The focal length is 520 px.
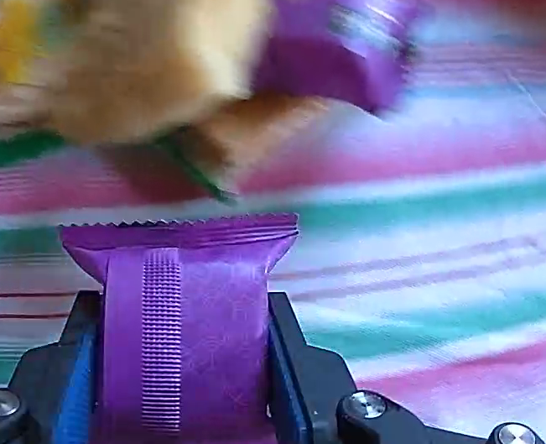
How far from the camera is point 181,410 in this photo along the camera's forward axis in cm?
9.2

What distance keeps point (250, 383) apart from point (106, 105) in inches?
3.99

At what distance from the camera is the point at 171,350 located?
9.5 centimetres

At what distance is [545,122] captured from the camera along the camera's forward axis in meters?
0.217

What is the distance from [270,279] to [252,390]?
8.2 centimetres

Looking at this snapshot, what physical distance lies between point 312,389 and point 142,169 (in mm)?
130

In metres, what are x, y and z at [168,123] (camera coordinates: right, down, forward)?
(-0.033, -0.031, 0.159)

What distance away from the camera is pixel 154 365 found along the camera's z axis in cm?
9.3

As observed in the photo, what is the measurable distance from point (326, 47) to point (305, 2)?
0.077 ft

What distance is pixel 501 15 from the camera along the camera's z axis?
0.249 meters

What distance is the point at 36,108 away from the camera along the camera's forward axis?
0.593ft

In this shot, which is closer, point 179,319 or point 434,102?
point 179,319

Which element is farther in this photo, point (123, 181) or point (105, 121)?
point (123, 181)

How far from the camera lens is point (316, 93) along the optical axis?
175 millimetres

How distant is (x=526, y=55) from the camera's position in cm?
23.6

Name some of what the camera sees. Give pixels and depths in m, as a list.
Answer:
- purple packet (183, 337): 0.097 m

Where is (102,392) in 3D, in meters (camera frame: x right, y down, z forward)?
(-0.031, 0.033, 0.090)

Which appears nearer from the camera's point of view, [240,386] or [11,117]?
[240,386]
